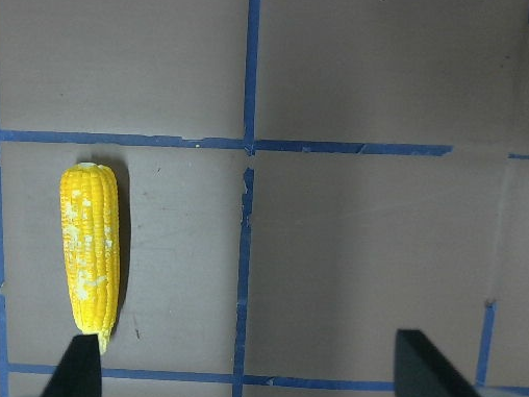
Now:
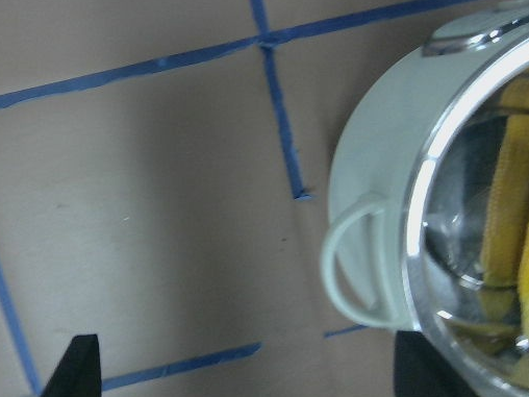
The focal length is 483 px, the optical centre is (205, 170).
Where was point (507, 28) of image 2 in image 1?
out of view
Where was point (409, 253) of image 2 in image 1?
out of view
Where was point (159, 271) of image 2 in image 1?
[393, 55]
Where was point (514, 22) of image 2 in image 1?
out of view
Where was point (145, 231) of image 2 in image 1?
[393, 15]
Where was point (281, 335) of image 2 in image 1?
[477, 144]
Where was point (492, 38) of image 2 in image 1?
out of view
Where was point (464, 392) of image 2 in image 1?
on the gripper
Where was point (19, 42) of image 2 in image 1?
out of view
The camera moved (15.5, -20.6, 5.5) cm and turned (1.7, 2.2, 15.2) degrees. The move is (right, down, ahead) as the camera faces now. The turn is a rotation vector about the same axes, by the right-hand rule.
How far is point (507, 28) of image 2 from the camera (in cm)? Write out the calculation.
Same point in image 1: out of view, so can't triangulate
Depth by eye ≈ 24.8 cm
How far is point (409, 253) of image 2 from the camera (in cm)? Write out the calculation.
Same point in image 1: out of view, so can't triangulate
Depth by eye ≈ 24.5 cm
